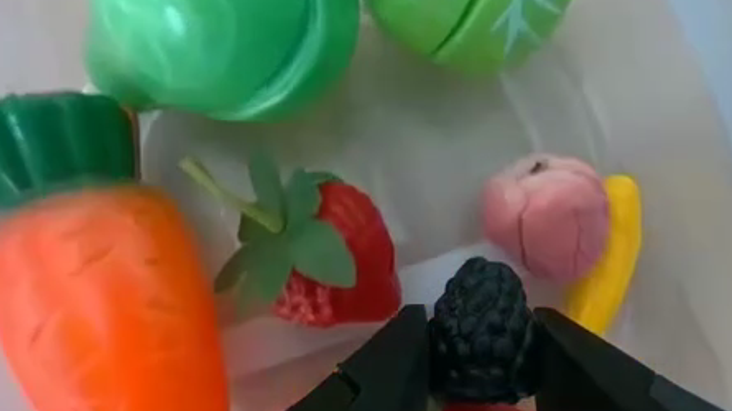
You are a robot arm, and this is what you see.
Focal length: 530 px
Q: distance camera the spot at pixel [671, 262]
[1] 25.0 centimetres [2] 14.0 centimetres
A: 2
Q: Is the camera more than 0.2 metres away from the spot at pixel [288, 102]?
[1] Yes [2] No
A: 2
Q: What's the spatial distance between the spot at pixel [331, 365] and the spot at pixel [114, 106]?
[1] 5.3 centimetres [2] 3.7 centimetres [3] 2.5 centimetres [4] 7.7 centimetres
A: 4
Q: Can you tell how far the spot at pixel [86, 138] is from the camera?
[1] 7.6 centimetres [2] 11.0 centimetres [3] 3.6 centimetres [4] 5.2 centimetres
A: 2
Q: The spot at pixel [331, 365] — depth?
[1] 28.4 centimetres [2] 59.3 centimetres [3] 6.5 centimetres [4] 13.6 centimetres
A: 4
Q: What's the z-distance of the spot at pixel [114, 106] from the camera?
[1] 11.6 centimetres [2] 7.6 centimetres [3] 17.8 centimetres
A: 1
